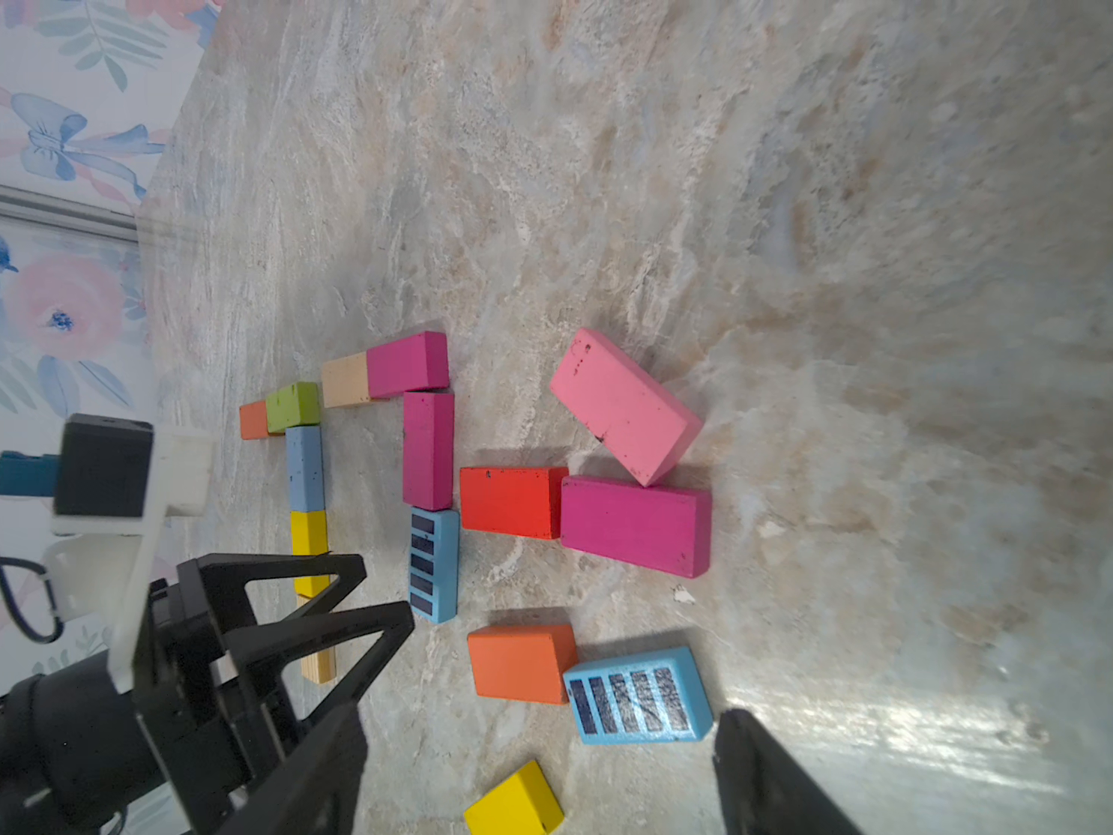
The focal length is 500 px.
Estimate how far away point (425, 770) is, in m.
0.321
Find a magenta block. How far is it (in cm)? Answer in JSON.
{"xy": [641, 526], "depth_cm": 19.5}
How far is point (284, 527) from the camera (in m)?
0.441
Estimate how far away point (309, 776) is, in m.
0.075
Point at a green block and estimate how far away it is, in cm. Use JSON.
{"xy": [291, 407], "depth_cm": 38.7}
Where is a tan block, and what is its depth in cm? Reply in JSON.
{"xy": [342, 372], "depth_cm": 33.6}
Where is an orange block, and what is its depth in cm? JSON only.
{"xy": [522, 657], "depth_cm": 24.1}
